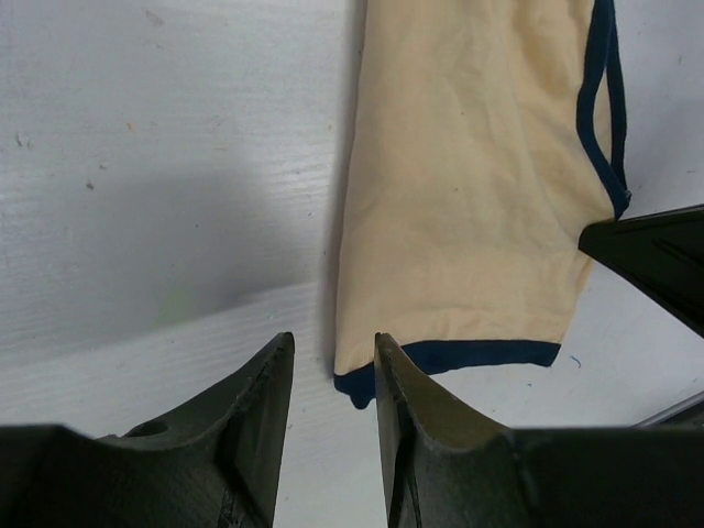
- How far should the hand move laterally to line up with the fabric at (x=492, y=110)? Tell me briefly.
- Roughly 0.06 meters to the right.
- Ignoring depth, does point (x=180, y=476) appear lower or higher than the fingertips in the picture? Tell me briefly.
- In the picture, point (x=180, y=476) appears lower than the fingertips.
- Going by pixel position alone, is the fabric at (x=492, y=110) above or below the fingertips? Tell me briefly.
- In the picture, the fabric at (x=492, y=110) is above the fingertips.
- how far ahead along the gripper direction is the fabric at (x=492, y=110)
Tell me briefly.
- 0.08 meters or so.
